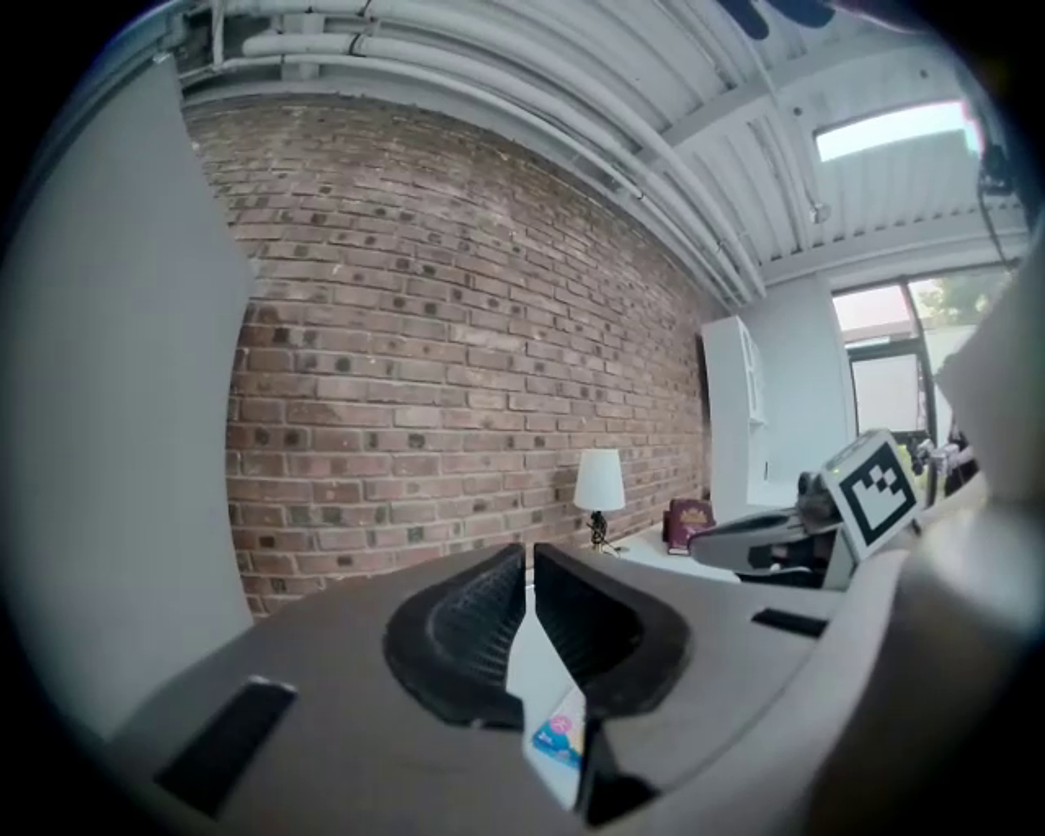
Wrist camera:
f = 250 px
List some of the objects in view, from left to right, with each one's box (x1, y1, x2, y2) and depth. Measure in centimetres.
white lamp: [573, 449, 625, 549]; 67.8 cm
dark red book: [666, 498, 715, 555]; 76.5 cm
white cabinet: [702, 317, 797, 522]; 115.9 cm

